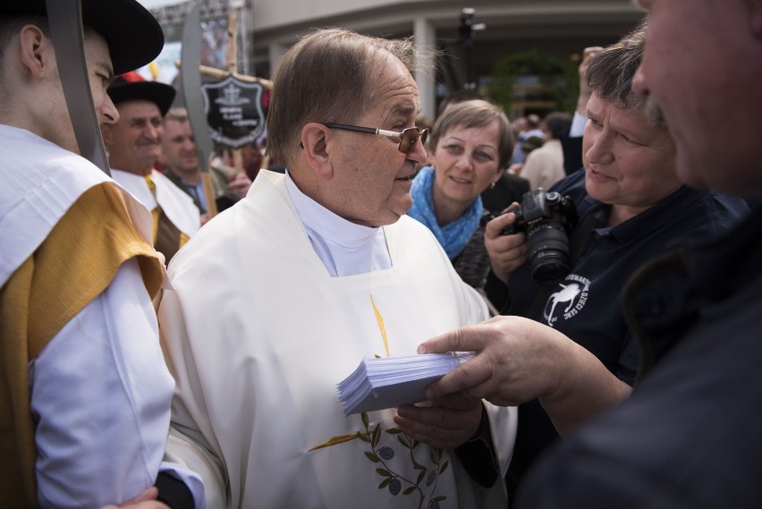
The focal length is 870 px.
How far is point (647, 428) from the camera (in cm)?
68.7
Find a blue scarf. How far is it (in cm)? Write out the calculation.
Position in the image: (428, 216)
Edge pixels: (413, 179), (467, 242)
Size in pixels = sqrt((467 - 413)^2 + (242 - 179)^2) = 83 px
Actual size: about 18.2 cm
Distance from the camera = focal length * actual size / size in pixels = 870 * 18.2 / 83 = 190.8 cm
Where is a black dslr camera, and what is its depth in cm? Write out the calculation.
Position in the image: (546, 233)
Edge pixels: (540, 188), (552, 284)
Size in pixels = sqrt((552 - 540)^2 + (284 - 188)^2) = 97 px
Actual size: about 15.3 cm
Distance from the camera = focal length * actual size / size in pixels = 870 * 15.3 / 97 = 137.2 cm
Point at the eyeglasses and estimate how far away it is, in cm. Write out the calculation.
Position in the image: (402, 136)
Edge pixels: (324, 124), (425, 140)
Size in pixels = sqrt((425 - 324)^2 + (140 - 124)^2) = 102 px
Actual size: about 15.0 cm
Distance from the camera = focal length * actual size / size in pixels = 870 * 15.0 / 102 = 127.9 cm
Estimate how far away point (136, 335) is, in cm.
98.2
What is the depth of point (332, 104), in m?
1.274
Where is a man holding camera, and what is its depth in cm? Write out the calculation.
Position in the image: (603, 232)
Edge pixels: (510, 489), (642, 24)
Size in pixels = sqrt((642 - 510)^2 + (489 - 24)^2) = 483 px
Actual size: about 70.8 cm
Distance from the camera = focal length * actual size / size in pixels = 870 * 70.8 / 483 = 127.5 cm
